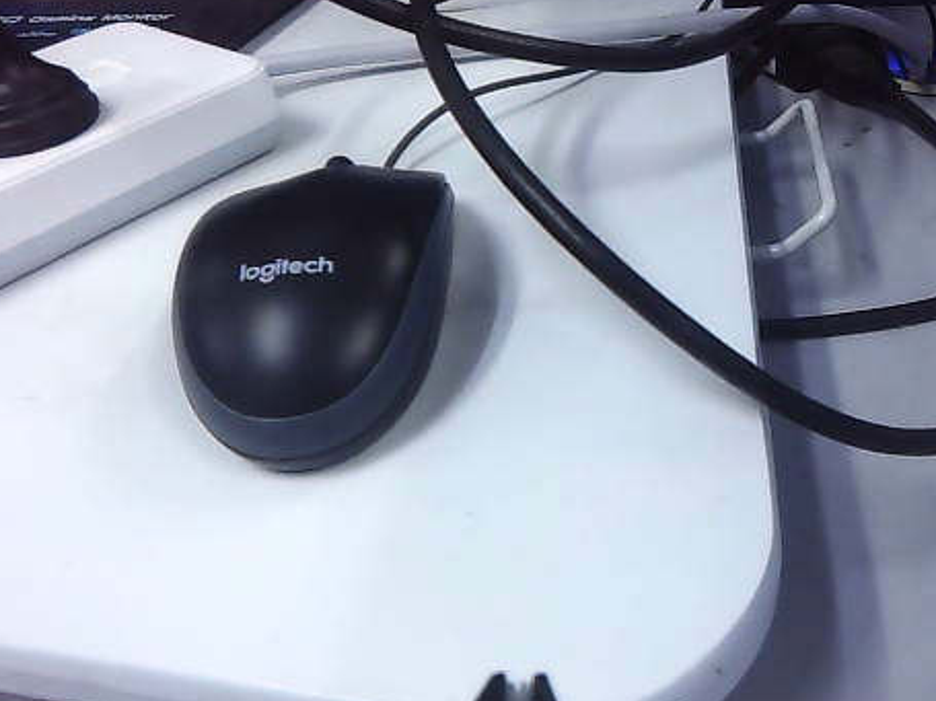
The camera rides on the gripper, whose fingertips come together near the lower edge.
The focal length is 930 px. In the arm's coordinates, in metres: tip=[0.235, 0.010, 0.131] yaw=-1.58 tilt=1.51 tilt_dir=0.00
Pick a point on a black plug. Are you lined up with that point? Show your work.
Black plug: pixel (23, 103)
Spot straight below the gripper: below the image
Error right in the image: about -0.162 m
Error up in the image: about 0.195 m
Image right, in the arm's axes = (cos(yaw), sin(yaw)) = (cos(-1.58), sin(-1.58)) = (-0.009, -1.000)
Image up, in the arm's axes = (-sin(yaw), cos(yaw)) = (1.000, -0.009)
Move = error right * image right + error up * image up = -0.162 * (-0.009, -1.000) + 0.195 * (1.000, -0.009) = (0.196, 0.160) m
Target = tip + move = (0.235, 0.010) + (0.196, 0.160) = (0.431, 0.170) m
Length of the move = sqrt(0.196^2 + 0.160^2) = 0.253 m
Lined up (within 0.02 m)? 0.253 >= 0.02, so no
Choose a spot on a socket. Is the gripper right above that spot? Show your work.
Socket: pixel (101, 169)
Spot straight below the gripper: below the image
Error right in the image: about -0.148 m
Error up in the image: about 0.196 m
Image right, in the arm's axes = (cos(yaw), sin(yaw)) = (cos(-1.58), sin(-1.58)) = (-0.009, -1.000)
Image up, in the arm's axes = (-sin(yaw), cos(yaw)) = (1.000, -0.009)
Move = error right * image right + error up * image up = -0.148 * (-0.009, -1.000) + 0.196 * (1.000, -0.009) = (0.197, 0.146) m
Target = tip + move = (0.235, 0.010) + (0.197, 0.146) = (0.432, 0.156) m
Length of the move = sqrt(0.197^2 + 0.146^2) = 0.245 m
Lined up (within 0.02 m)? 0.245 >= 0.02, so no
